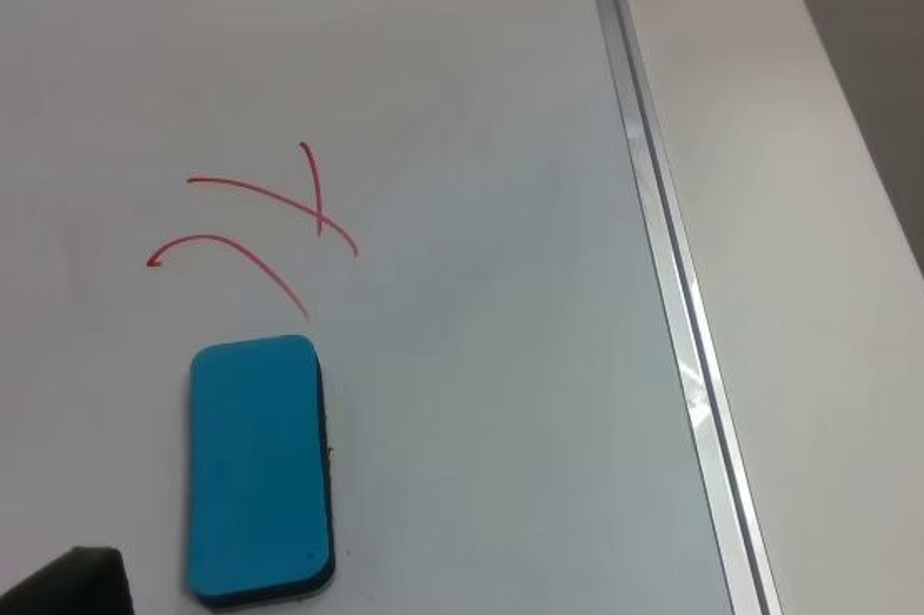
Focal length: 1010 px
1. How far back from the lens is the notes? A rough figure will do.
52 cm
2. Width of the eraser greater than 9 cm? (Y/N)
N
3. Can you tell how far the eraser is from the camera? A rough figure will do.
40 cm
